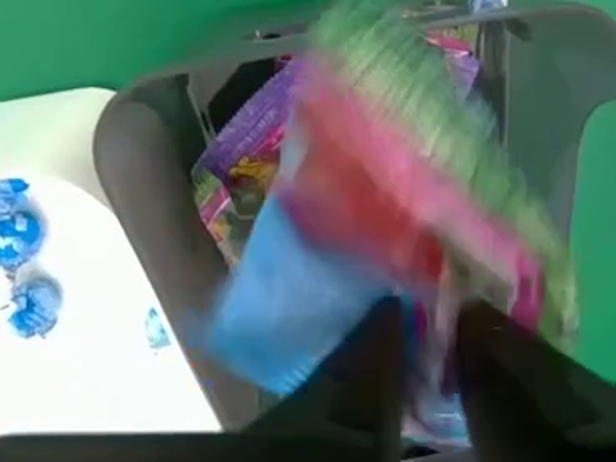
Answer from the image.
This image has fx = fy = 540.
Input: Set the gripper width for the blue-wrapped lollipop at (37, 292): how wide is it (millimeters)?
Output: 19 mm
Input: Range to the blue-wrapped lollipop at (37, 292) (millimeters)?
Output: 239 mm
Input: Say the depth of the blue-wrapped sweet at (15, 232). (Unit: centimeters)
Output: 21.0 cm
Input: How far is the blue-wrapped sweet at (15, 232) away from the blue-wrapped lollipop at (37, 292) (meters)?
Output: 0.040 m
